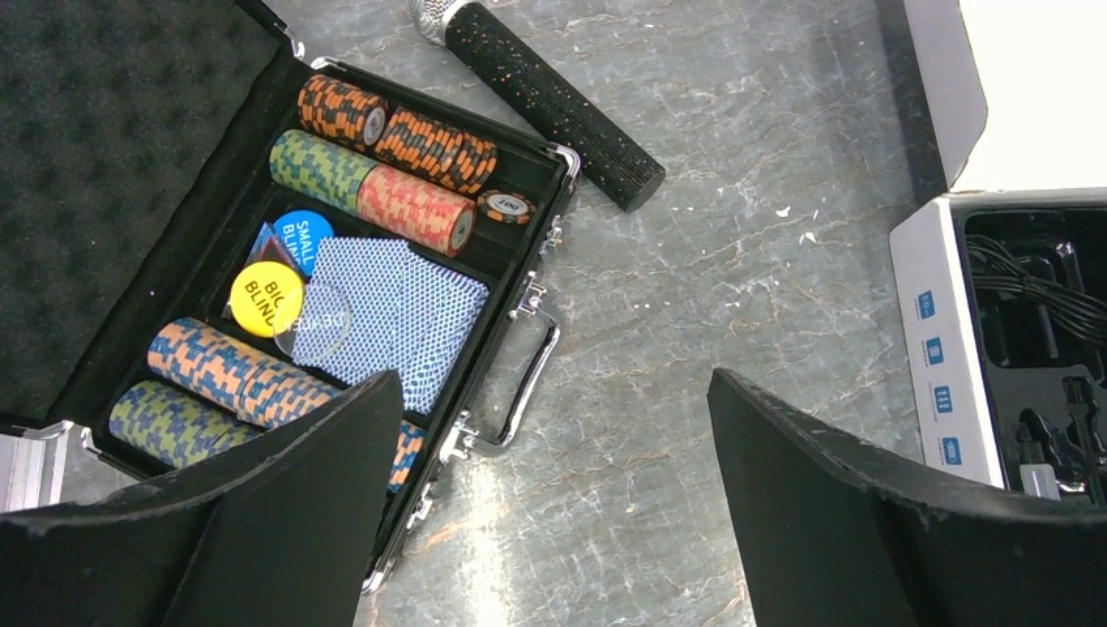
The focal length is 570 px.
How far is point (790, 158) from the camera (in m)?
0.41
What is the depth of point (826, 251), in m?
0.39
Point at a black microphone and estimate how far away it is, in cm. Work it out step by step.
Pixel: (458, 25)
Edge pixels: (517, 112), (553, 71)
Size in pixels = sqrt((553 - 517)^2 + (112 - 71)^2) = 55 px
True size: about 3.7 cm
Distance = focal length * true size / size in pixels = 570 * 3.7 / 55 = 38.3 cm
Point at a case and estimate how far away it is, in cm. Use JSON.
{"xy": [155, 85], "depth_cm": 33.9}
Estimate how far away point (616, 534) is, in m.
0.35
